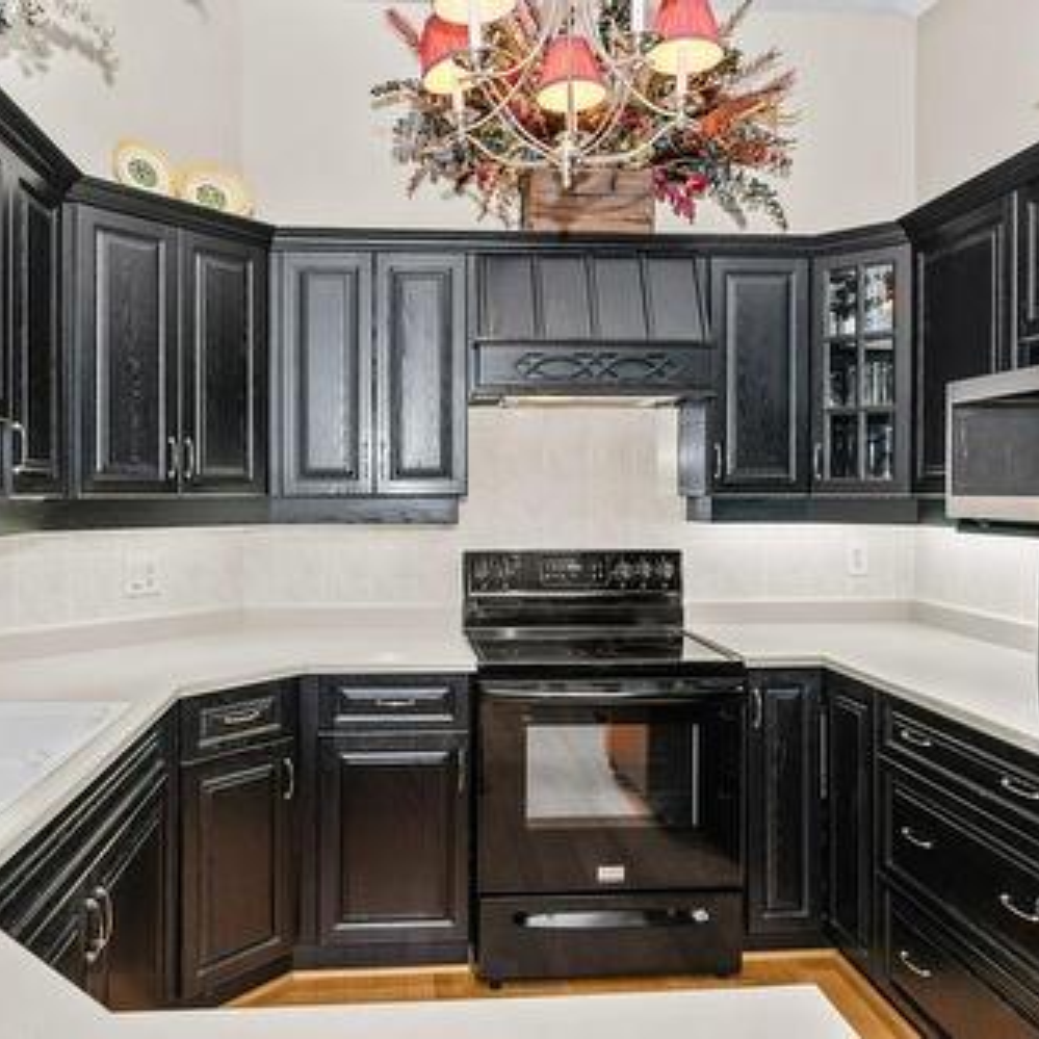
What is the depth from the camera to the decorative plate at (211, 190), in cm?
315.4
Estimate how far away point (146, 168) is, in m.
2.98
